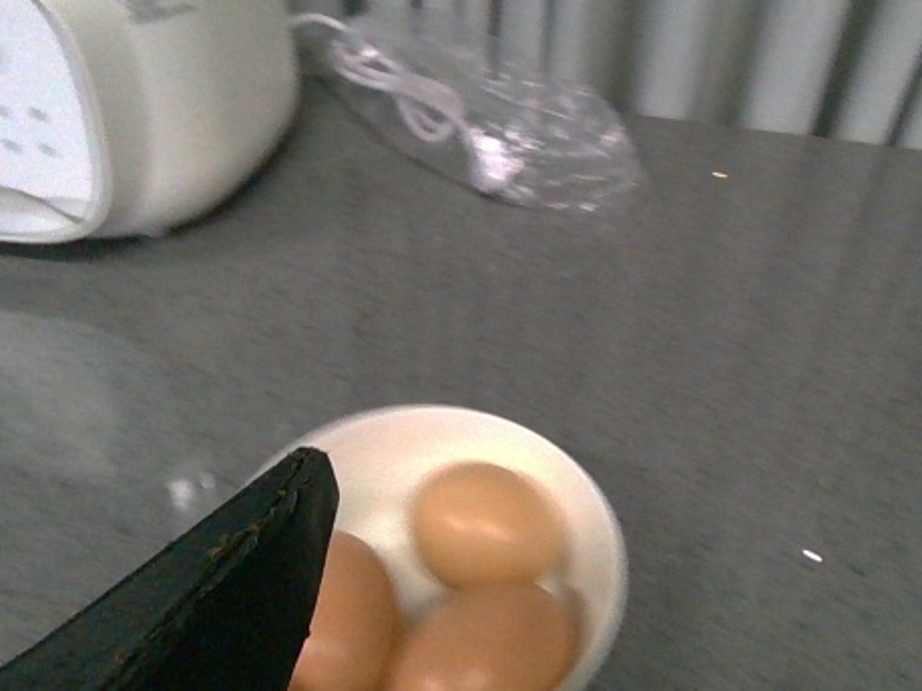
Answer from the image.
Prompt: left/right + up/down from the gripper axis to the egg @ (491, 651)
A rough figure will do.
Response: left: 3 centimeters / down: 12 centimeters

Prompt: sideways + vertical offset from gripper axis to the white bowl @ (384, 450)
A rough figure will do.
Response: left: 8 centimeters / down: 12 centimeters

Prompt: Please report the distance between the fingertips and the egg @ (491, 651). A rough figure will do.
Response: approx. 14 centimeters

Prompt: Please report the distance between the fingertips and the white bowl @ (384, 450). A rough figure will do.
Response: approx. 20 centimeters

